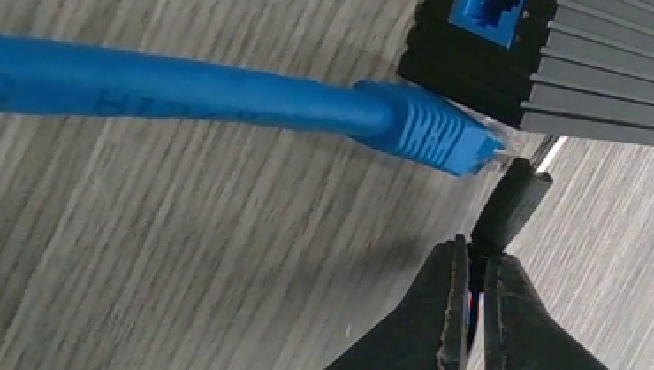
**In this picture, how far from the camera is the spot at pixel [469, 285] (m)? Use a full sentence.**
The z-distance from the camera to the spot at pixel [469, 285] is 0.124 meters.

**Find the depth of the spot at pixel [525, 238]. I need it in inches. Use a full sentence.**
The range from the camera to the spot at pixel [525, 238] is 6.6 inches.

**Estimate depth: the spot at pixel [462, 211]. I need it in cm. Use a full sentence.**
The camera is separated from the spot at pixel [462, 211] by 15.2 centimeters.

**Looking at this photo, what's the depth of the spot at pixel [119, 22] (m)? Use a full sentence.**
The spot at pixel [119, 22] appears at a camera distance of 0.100 meters.

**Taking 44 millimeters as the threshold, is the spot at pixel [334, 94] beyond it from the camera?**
Yes

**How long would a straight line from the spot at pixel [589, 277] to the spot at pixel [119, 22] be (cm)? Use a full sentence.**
The segment joining the spot at pixel [589, 277] and the spot at pixel [119, 22] has a length of 14.0 centimeters.

